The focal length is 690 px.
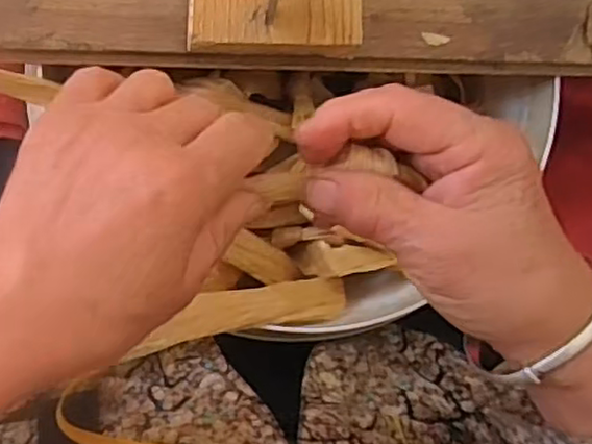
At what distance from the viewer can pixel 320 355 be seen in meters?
0.410

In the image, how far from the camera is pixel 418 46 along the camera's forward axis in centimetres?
38.9

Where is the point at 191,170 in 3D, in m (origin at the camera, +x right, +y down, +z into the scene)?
(-0.036, -0.017, 0.231)

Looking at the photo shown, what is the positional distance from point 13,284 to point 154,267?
46 millimetres

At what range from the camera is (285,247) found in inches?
18.03

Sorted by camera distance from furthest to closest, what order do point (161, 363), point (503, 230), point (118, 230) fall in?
point (161, 363)
point (503, 230)
point (118, 230)

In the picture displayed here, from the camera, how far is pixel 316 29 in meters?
0.355

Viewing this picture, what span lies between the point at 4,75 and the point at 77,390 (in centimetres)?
16.9

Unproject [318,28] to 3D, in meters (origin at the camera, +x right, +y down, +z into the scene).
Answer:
(0.011, -0.100, 0.355)

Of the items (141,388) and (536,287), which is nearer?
(536,287)

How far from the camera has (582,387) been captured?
11.13 inches

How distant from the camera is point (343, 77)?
0.462 m

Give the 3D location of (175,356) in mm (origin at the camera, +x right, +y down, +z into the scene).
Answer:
(-66, 73, 377)

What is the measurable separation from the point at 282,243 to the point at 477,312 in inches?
8.06

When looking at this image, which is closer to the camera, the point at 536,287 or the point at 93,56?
the point at 536,287

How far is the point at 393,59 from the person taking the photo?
0.388 meters

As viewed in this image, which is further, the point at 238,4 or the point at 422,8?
the point at 422,8

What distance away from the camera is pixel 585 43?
0.418 metres

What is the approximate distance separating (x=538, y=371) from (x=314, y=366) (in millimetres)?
151

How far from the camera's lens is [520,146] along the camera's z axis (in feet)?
0.883

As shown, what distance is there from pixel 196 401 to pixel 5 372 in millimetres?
144

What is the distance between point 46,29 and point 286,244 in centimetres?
20.6

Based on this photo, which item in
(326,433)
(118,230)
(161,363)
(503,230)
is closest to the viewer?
(118,230)
